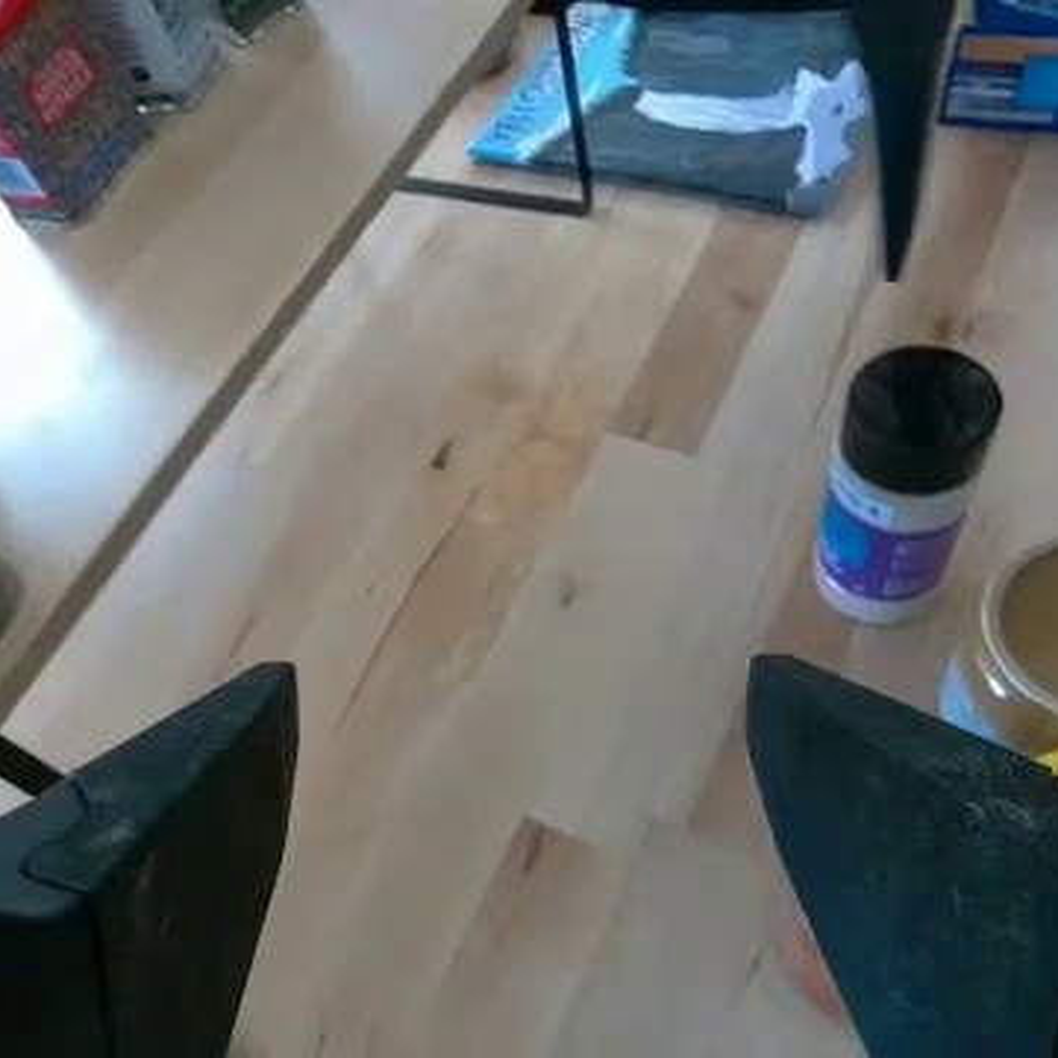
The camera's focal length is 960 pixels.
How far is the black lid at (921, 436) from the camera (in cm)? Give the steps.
Real span ≈ 4.6 cm
Edge pixels: (921, 348), (921, 492)
Span in the image = 492 - 348 = 144 px
Depth = focal length × real span / span in the image = 960 × 4.6 / 144 = 30.7 cm
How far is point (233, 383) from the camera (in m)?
0.327
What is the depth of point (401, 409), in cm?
49.6
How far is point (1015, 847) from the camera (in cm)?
6.2
